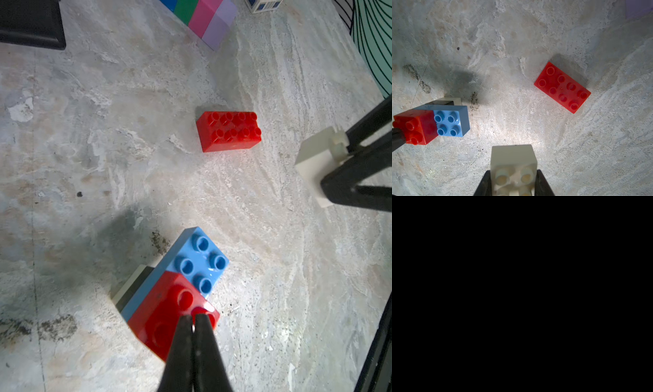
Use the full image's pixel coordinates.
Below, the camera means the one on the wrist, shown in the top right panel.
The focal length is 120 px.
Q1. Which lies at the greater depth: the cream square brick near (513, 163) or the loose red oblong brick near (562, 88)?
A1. The loose red oblong brick

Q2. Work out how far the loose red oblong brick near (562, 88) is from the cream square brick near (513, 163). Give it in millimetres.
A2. ~106 millimetres

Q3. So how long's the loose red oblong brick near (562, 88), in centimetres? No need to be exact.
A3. ~6 centimetres

